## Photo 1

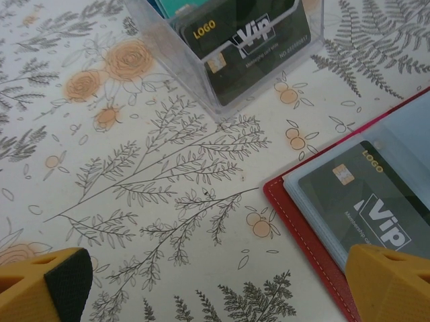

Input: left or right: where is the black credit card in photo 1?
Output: Right.
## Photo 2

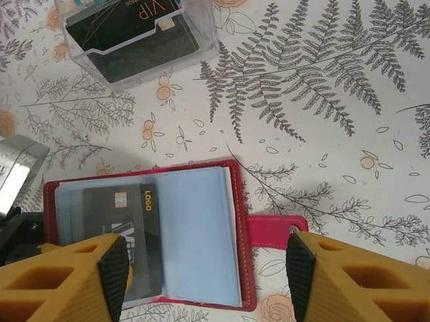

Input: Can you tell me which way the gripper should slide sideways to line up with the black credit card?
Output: Left.
